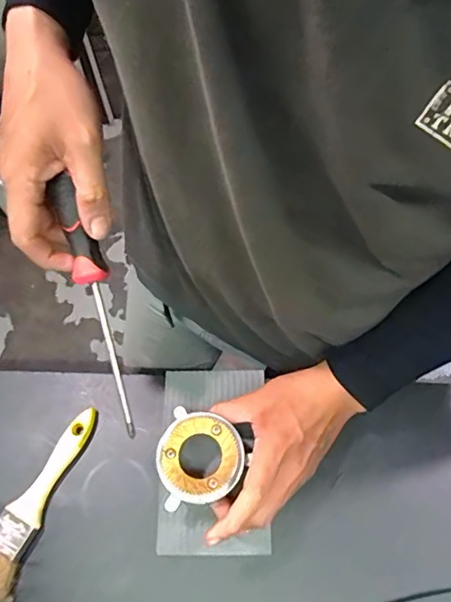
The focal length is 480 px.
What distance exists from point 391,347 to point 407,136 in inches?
9.92

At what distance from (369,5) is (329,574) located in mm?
413

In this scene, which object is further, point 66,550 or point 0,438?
point 0,438

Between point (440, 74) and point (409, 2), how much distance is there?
0.03 meters

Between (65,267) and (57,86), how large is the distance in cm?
12.2

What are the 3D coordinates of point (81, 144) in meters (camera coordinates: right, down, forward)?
(-0.094, -0.102, 0.313)

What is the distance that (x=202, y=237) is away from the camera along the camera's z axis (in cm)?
34.5

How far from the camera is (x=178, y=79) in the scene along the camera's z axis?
245 millimetres

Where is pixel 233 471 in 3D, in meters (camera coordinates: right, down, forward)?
(0.006, 0.140, 0.395)

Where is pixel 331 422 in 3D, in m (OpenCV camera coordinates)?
(0.092, 0.105, 0.416)

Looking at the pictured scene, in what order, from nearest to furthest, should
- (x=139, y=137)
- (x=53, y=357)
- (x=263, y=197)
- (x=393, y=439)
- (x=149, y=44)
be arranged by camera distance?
(x=149, y=44) < (x=263, y=197) < (x=139, y=137) < (x=393, y=439) < (x=53, y=357)

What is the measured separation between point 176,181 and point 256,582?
13.16 inches

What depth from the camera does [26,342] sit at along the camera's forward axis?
59.67 inches

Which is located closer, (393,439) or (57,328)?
(393,439)

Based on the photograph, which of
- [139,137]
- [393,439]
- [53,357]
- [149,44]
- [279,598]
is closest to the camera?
[149,44]

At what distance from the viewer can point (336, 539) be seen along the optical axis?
0.42 m

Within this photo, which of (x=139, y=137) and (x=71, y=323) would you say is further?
(x=71, y=323)

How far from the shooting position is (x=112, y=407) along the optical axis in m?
0.47

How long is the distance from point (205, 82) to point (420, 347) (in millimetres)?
295

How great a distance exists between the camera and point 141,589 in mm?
409

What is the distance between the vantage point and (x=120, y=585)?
41.0 centimetres

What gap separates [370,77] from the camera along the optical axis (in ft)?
0.61

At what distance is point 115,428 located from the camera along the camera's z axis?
46.5cm
